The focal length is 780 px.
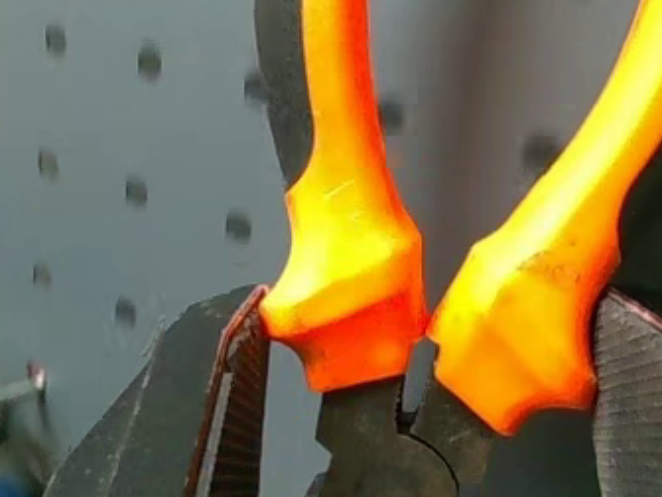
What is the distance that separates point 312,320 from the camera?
0.090m

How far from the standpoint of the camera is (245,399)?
0.083 meters

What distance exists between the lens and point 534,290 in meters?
0.085

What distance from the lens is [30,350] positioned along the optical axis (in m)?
0.168

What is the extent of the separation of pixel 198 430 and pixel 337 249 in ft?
0.092

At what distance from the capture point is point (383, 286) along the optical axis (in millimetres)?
88

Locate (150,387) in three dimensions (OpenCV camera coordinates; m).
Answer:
(-0.017, 0.013, 0.075)

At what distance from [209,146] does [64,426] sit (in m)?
0.077

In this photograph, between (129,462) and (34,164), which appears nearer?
(129,462)

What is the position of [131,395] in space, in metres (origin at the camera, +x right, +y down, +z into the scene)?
(-0.020, 0.014, 0.076)

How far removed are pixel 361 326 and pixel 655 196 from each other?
36mm

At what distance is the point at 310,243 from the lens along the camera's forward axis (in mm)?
90

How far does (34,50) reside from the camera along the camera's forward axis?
0.148 metres

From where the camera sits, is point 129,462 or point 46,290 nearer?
point 129,462

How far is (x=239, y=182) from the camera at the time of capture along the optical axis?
13.0 cm

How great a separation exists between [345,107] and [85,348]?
9.7 cm

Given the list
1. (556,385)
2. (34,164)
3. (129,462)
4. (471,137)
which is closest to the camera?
(129,462)

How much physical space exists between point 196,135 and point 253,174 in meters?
0.013

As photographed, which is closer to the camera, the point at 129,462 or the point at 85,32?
the point at 129,462

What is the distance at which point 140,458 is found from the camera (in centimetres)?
6.8

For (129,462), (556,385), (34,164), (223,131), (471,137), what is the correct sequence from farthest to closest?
(34,164) → (223,131) → (471,137) → (556,385) → (129,462)

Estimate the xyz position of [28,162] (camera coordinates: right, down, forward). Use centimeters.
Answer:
(-6.1, -1.7, 15.6)

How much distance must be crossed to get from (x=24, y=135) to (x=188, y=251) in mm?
45
